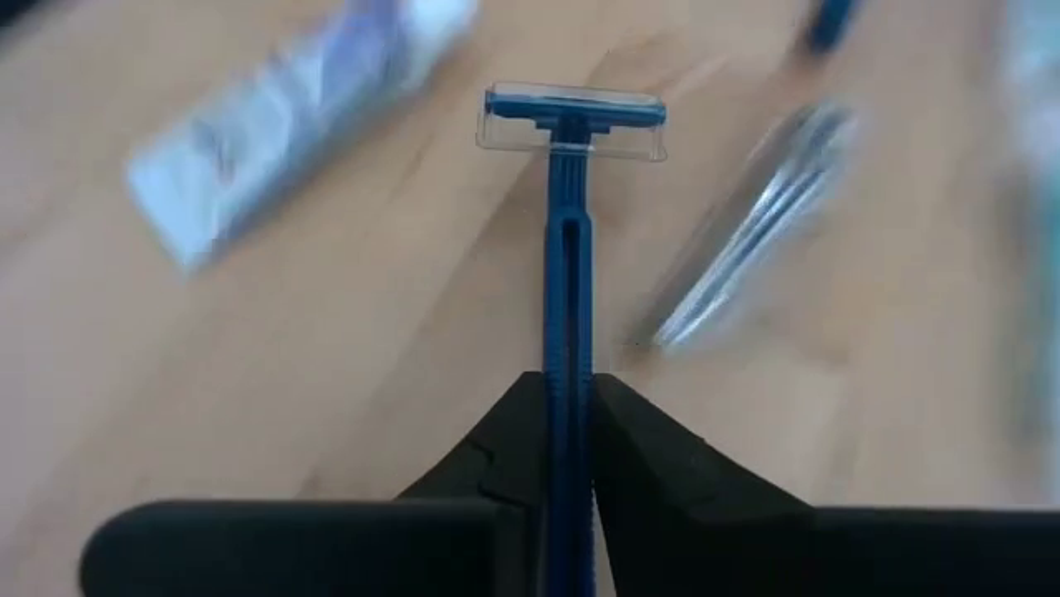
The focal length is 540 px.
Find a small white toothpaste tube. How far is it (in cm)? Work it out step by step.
Pixel: (222, 165)
Edge pixels: (270, 62), (335, 143)
Apparent size = sqrt((335 - 270)^2 + (143 - 62)^2) = 104 px
Physical size: about 2.5 cm
Depth = focal length * physical size / apparent size = 540 * 2.5 / 104 = 13.0 cm
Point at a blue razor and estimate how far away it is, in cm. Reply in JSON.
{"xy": [539, 116], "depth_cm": 12.0}
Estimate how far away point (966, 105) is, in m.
0.16
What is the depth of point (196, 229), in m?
0.13
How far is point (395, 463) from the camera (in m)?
0.11
